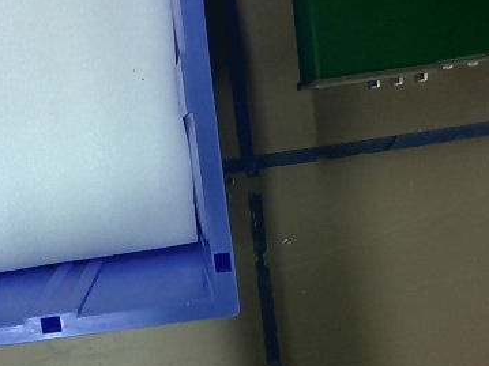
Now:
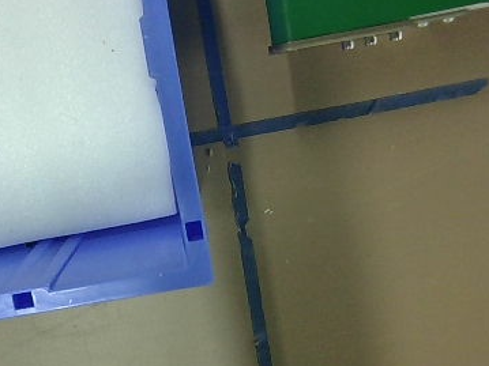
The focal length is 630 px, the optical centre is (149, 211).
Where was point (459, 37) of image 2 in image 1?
[480, 80]
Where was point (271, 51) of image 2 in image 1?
[299, 87]
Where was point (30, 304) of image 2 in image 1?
[58, 328]
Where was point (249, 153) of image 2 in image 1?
[270, 183]
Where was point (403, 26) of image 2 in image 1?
[429, 68]
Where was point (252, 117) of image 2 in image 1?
[275, 149]
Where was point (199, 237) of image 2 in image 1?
[227, 269]
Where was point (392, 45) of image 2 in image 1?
[417, 85]
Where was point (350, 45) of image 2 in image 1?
[376, 84]
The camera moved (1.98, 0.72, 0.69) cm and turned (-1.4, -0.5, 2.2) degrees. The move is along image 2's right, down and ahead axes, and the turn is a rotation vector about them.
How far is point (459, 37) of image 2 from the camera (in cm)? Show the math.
In image 1: (480, 80)
Lens distortion: small
Without the rotation = (480, 80) rotated by (1.4, 0.5, -2.2) degrees = (483, 50)
Parallax in x = 483 − 459 = 24 px
Pixels from centre = 483 − 149 = 334 px
Depth = (focal length × move right − pixels from centre × move ahead) ÷ parallax = (630 × 1.98 − 334 × 0.69) ÷ 24 = (1247.4 − 230.46) ÷ 24 = 1016.94 ÷ 24 = 42.4 cm
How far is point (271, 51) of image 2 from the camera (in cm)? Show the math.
In image 1: (299, 87)
Lens distortion: small
Without the rotation = (299, 87) rotated by (1.4, 0.5, -2.2) degrees = (300, 65)
Parallax in x = 300 − 271 = 29 px
Pixels from centre = 300 − 149 = 151 px
Depth = (focal length × move right − pixels from centre × move ahead) ÷ parallax = (630 × 1.98 − 151 × 0.69) ÷ 29 = (1247.4 − 104.19) ÷ 29 = 1143.21 ÷ 29 = 39.4 cm
